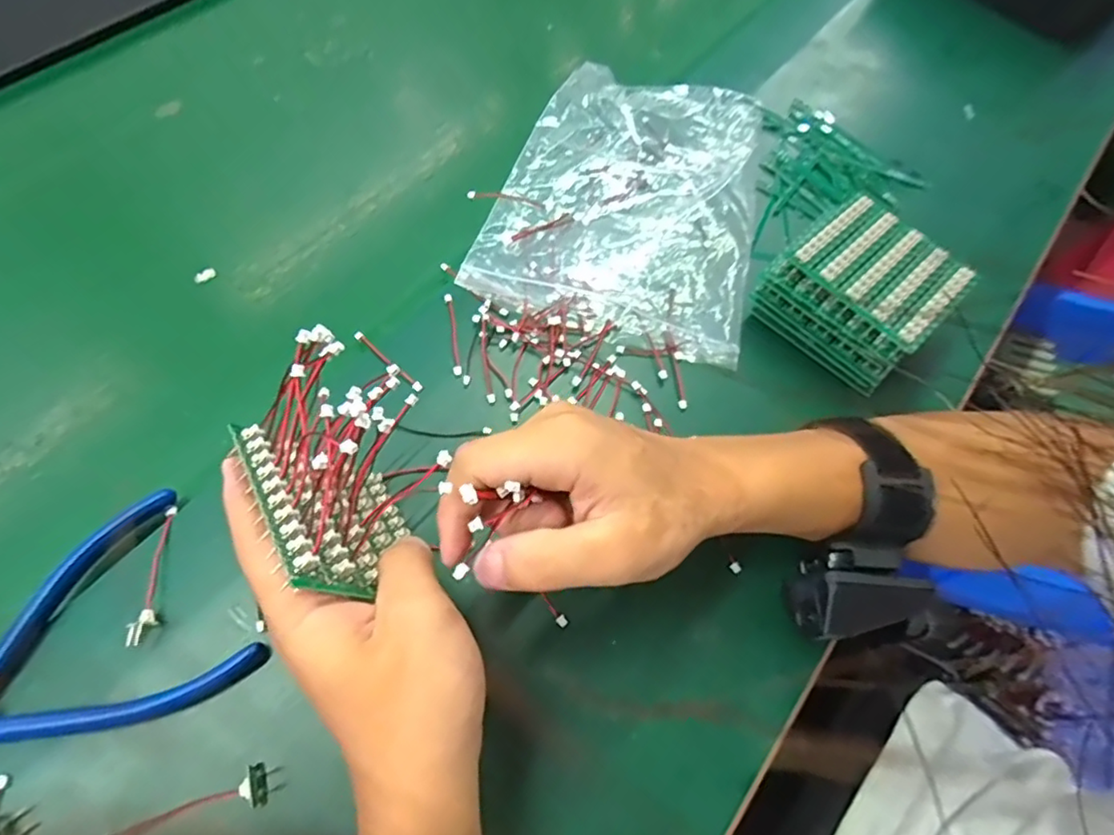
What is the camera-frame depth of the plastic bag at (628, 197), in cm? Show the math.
Edges: (459, 264), (739, 348)
Real span across the view ≈ 20.2 cm
Span in pixels = sqrt((739 - 459)^2 + (348 - 264)^2) = 292 px
Focal length ≈ 600 px
Distance from the camera = focal length * real span / span in pixels = 600 * 20.2 / 292 = 41.5 cm
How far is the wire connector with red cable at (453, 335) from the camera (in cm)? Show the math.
Edges: (447, 293), (458, 377)
Real span across the view ≈ 5.1 cm
Span in pixels = sqrt((458 - 447)^2 + (377 - 293)^2) = 85 px
Distance from the camera = focal length * real span / span in pixels = 600 * 5.1 / 85 = 36.0 cm
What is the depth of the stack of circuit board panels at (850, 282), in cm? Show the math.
Edges: (793, 241), (926, 341)
Real span across the view ≈ 10.0 cm
Span in pixels = sqrt((926 - 793)^2 + (341 - 241)^2) = 166 px
Distance from the camera = focal length * real span / span in pixels = 600 * 10.0 / 166 = 36.1 cm
